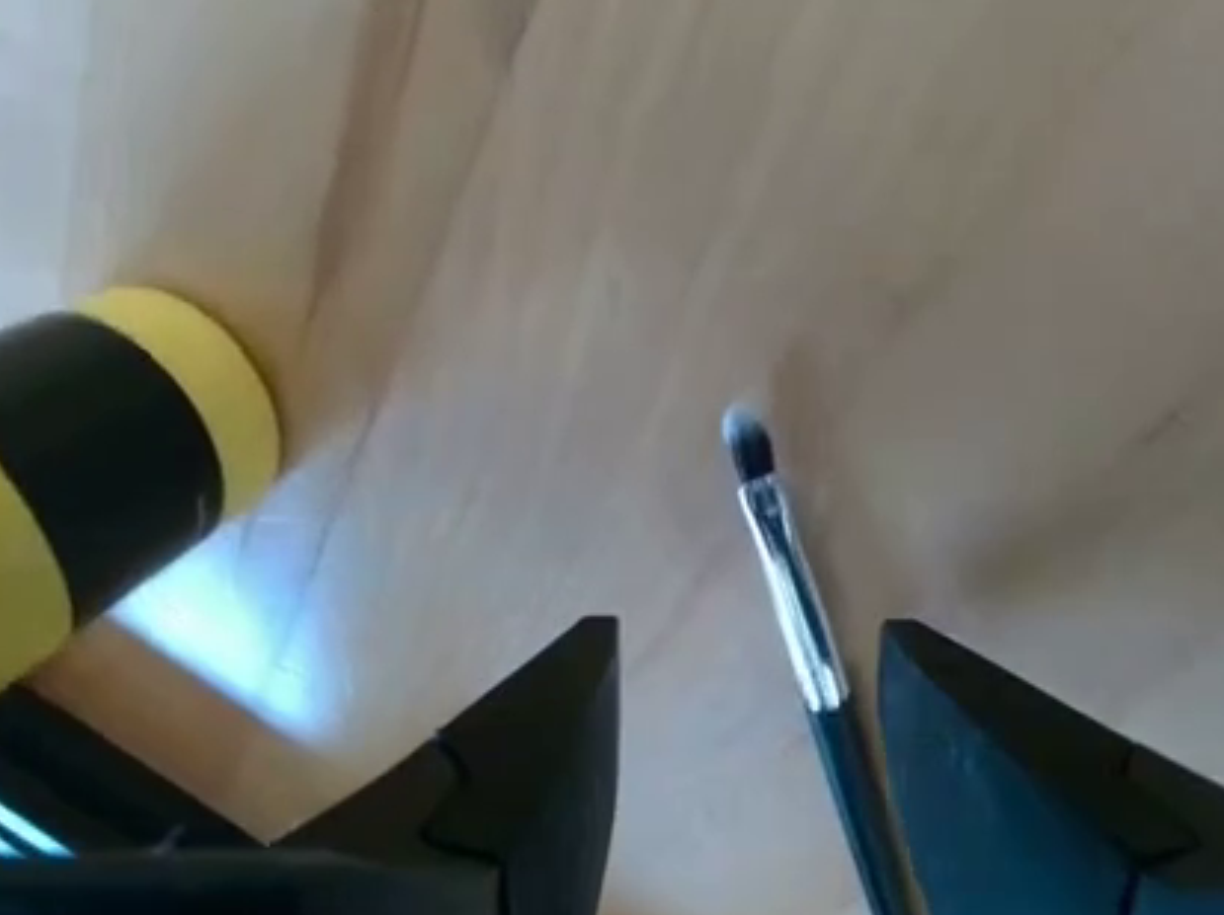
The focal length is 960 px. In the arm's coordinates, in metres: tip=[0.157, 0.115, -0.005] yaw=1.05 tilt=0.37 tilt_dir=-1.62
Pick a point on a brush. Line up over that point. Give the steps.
Brush: pixel (792, 605)
Where the gripper would land: (776, 621)
Gap right in the image ≈ 0.002 m
Gap up in the image ≈ 0.002 m
Image right, in the arm's axes = (cos(yaw), sin(yaw)) = (cos(1.05), sin(1.05)) = (0.498, 0.867)
Image up, in the arm's axes = (-sin(yaw), cos(yaw)) = (-0.867, 0.498)
Move = gap right × image right + gap up × image up = 0.002 × (0.498, 0.867) + 0.002 × (-0.867, 0.498) = (-0.001, 0.003) m
Goal = tip + move = (0.157, 0.115) + (-0.001, 0.003) = (0.156, 0.118) m
Length of the move = √((-0.001)² + 0.003²) = 0.003 m
Lined up to begin with (within 0.02 m)? 0.003 < 0.02, so yes
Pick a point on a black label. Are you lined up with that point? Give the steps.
Black label: pixel (75, 451)
Where the gripper would land: (776, 621)
Gap right in the image ≈ -0.073 m
Gap up in the image ≈ 0.023 m
Image right, in the arm's axes = (cos(yaw), sin(yaw)) = (cos(1.05), sin(1.05)) = (0.498, 0.867)
Image up, in the arm's axes = (-sin(yaw), cos(yaw)) = (-0.867, 0.498)
Move = gap right × image right + gap up × image up = -0.073 × (0.498, 0.867) + 0.023 × (-0.867, 0.498) = (-0.056, -0.052) m
Goal = tip + move = (0.157, 0.115) + (-0.056, -0.052) = (0.101, 0.063) m
Length of the move = √((-0.056)² + (-0.052)²) = 0.076 m
Lined up (within 0.02 m)? 0.076 ≥ 0.02, so no
